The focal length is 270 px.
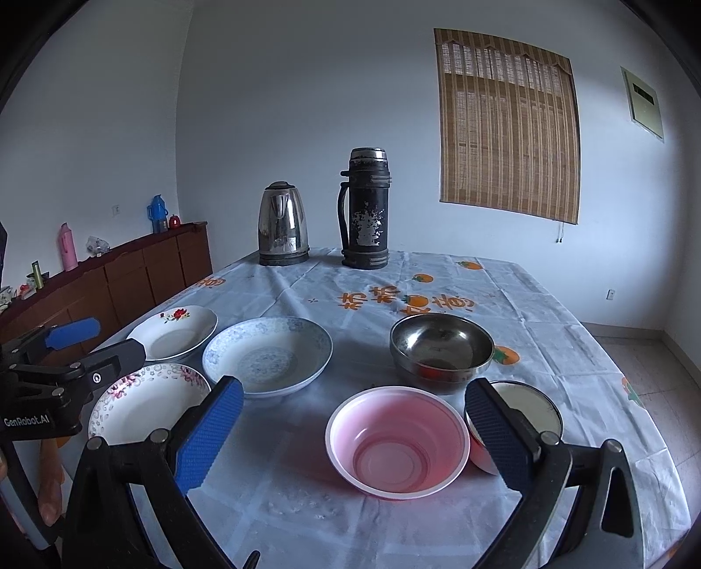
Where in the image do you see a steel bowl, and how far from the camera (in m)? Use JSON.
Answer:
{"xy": [443, 350], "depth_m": 0.318}

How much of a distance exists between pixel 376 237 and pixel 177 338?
1.742ft

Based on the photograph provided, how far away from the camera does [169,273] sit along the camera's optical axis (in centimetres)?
194.9

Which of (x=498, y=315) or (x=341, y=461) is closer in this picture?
(x=341, y=461)

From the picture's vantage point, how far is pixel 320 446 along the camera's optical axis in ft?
0.770

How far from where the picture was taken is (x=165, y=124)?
181.6 centimetres

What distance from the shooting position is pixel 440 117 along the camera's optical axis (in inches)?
59.47

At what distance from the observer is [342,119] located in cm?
167.3

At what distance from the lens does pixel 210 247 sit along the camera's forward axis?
241.6 cm

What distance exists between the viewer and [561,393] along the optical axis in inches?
10.61

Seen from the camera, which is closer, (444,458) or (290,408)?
(444,458)

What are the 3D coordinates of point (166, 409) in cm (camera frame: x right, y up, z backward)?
(-22.4, -13.0, -24.7)

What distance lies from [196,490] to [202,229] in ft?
8.653

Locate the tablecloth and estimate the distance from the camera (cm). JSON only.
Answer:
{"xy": [438, 279], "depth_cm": 65.9}

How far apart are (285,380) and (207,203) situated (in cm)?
255.9

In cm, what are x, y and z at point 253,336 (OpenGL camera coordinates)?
(-15.4, -5.4, -39.3)

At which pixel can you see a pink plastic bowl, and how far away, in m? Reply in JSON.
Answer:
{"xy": [396, 441], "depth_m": 0.234}

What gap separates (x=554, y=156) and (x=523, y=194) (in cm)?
44.9

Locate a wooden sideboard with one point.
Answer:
(108,279)

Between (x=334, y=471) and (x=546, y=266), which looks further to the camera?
(x=546, y=266)

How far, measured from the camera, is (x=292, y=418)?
0.268 metres
